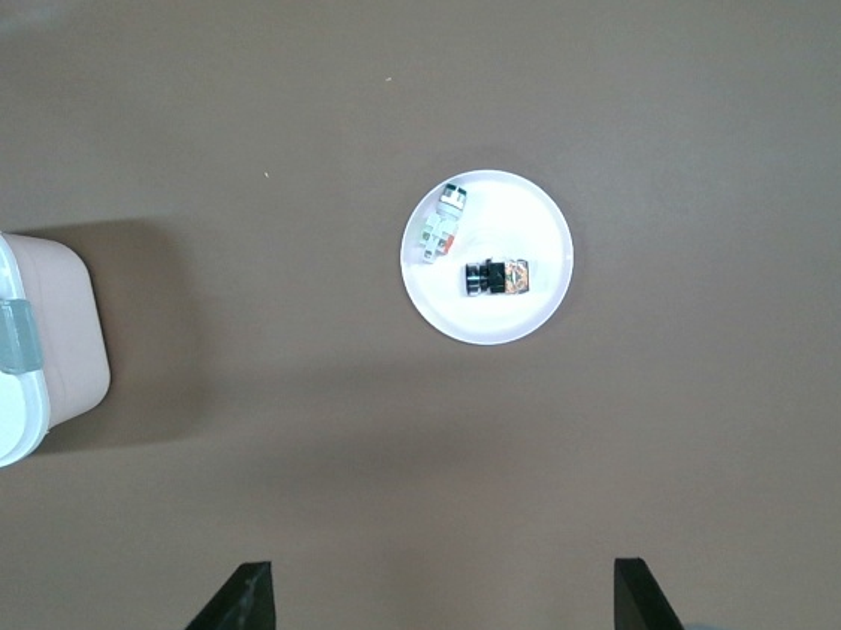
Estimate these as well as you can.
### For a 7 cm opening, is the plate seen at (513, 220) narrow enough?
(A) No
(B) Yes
A

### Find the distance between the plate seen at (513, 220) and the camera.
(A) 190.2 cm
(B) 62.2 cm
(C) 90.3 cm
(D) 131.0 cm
B

